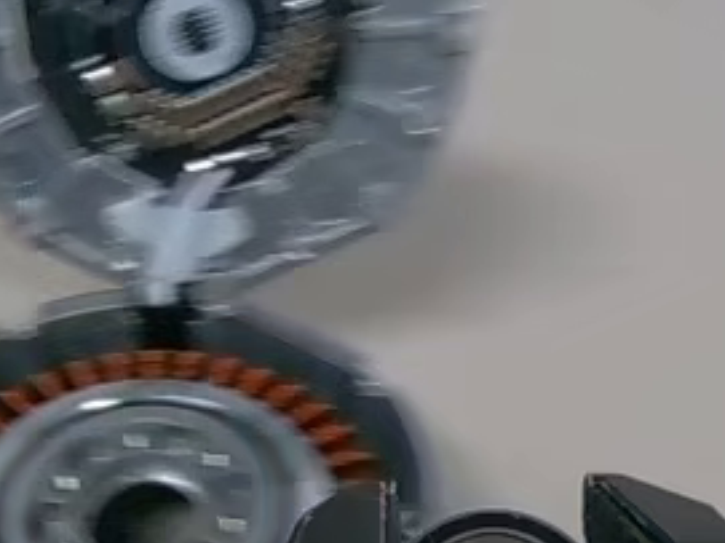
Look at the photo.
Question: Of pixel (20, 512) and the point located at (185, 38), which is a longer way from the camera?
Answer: The point located at (185, 38)

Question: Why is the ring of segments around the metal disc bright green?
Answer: It isn't green; the segments are orange-brown.

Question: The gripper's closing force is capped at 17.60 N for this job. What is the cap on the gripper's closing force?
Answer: The closing force is capped at 17.60 N.

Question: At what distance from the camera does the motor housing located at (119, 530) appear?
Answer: Approx. 16.1cm

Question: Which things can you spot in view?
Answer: I can see a grey metal housing with a pale round centre, a dark housing with a coppery ring and a silvery disc, a whitish connecting piece, dark gripper parts and a pale surface.

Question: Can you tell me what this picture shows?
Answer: It is a blurry close-up of what look like opened motor parts on a pale surface, with a ring of orange-brown segments around a metal disc and dark gripper parts at the bottom edge.

